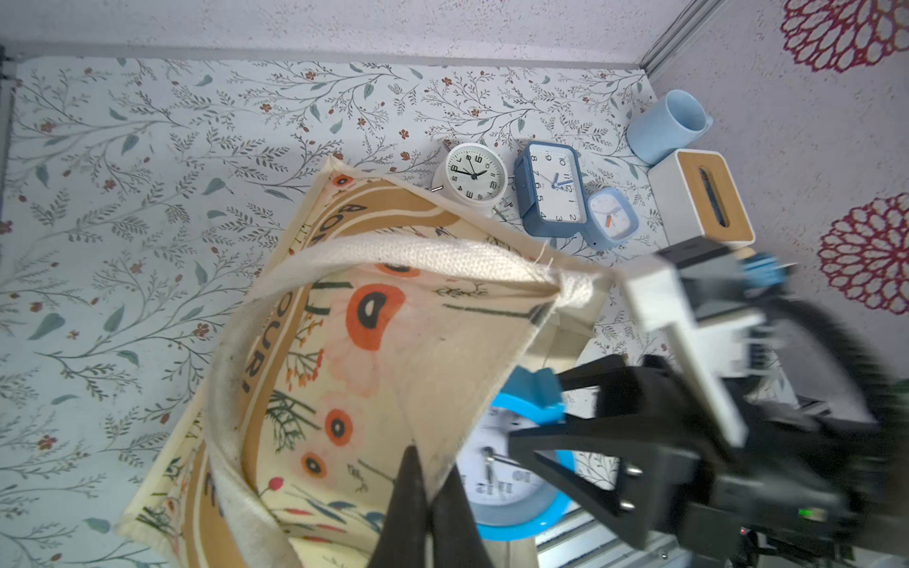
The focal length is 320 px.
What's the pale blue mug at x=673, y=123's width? Around 3.5 inches, I'd say.
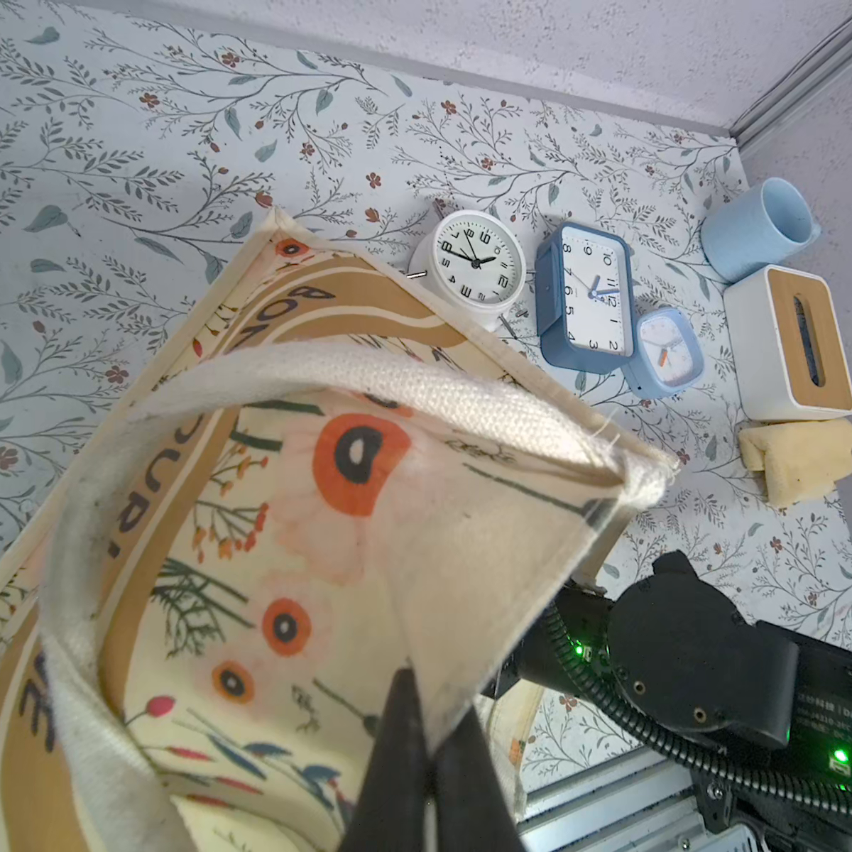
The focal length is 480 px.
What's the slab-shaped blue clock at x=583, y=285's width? Around 4.2 inches, I'd say.
